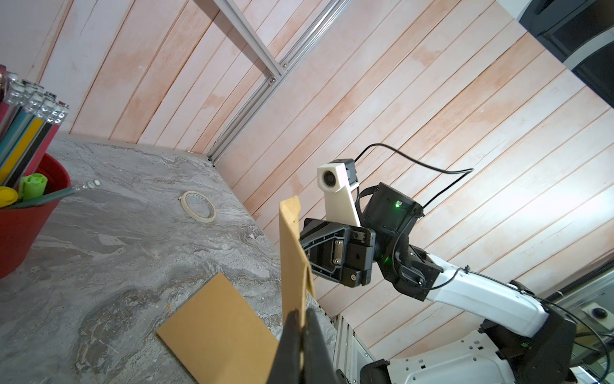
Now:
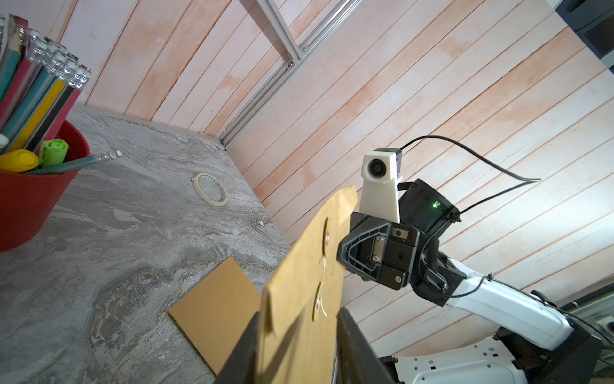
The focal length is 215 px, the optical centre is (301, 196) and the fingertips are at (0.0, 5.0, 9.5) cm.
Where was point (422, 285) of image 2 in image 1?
[400, 282]
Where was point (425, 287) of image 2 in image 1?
[402, 283]
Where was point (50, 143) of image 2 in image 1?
[29, 178]
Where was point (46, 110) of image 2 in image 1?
[25, 147]
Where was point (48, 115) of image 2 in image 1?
[27, 152]
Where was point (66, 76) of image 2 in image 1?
[44, 114]
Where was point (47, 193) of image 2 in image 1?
[28, 225]
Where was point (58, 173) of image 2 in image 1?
[38, 205]
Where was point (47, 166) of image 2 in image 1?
[27, 200]
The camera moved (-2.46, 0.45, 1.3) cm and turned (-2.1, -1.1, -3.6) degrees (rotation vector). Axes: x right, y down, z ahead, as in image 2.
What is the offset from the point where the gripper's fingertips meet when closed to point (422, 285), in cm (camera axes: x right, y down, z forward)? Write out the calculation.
Match in image 1: (400, 282)
Lens distortion: small
With the camera's turn undone = (400, 282) rotated by (2.1, 1.1, 3.6) degrees = (398, 280)
Parallax in x = 398 - 422 = -24 px
Pixels from centre = 398 - 301 = 97 px
Depth = (focal length * move right - pixels from centre * move ahead) / parallax = (215 * (-2.46) - 97 * 1.3) / (-24) = (-528.9 - 126.1) / (-24) = -655 / (-24) = 27.3 cm
Right of the camera ~ 15.3 cm
Down from the camera ~ 10.6 cm
Offset = (right, down, depth) - fingertips = (15.3, 10.6, 27.3) - (0.0, 5.0, 9.5) = (15.3, 5.6, 17.8) cm
Would closing now pinch that exact spot? no
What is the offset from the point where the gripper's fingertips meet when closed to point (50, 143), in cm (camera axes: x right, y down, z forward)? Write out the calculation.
Match in image 1: (29, 178)
Lens distortion: small, but non-square pixels can throw off triangulation
Estimated depth ~ 17.6 cm
Right of the camera ~ -20.6 cm
Down from the camera ~ -4.1 cm
Offset = (right, down, depth) - fingertips = (-20.6, -4.1, 17.6) - (0.0, 5.0, 9.5) = (-20.6, -9.1, 8.1) cm
Would closing now pinch that exact spot? no
